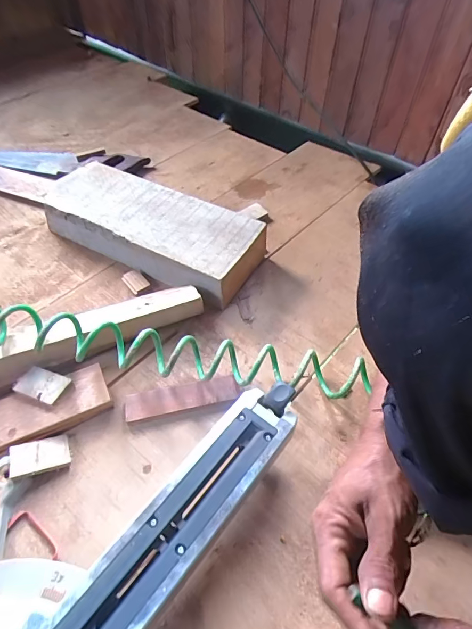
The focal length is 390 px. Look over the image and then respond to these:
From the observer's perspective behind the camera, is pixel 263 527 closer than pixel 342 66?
Yes

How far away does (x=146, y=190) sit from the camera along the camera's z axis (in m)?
0.698

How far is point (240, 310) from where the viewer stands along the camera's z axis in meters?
0.607

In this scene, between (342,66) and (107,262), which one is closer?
(107,262)

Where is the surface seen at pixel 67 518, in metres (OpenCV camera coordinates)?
(-0.186, 0.225, 0.428)

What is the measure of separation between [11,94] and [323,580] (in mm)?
1429

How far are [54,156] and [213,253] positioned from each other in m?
0.583

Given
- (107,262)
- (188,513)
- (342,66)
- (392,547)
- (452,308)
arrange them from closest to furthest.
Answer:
(452,308), (392,547), (188,513), (107,262), (342,66)

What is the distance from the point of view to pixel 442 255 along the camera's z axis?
5.23 inches

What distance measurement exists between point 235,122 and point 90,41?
2.514ft

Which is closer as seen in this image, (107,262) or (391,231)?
(391,231)

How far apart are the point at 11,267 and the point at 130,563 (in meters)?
0.550

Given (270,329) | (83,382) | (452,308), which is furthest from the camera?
(270,329)

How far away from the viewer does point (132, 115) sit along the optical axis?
106.4 cm

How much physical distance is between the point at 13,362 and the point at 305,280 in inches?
17.71

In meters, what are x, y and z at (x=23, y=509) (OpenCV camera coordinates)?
(-0.235, 0.216, 0.429)

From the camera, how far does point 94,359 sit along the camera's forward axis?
1.803 feet

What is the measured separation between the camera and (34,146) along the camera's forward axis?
3.144 feet

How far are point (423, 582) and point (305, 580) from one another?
119 mm

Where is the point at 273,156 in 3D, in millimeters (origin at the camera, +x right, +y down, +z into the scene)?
(86, -366, 899)

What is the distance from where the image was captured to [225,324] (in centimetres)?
59.5

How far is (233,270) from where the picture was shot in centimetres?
57.9

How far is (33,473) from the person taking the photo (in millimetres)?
439
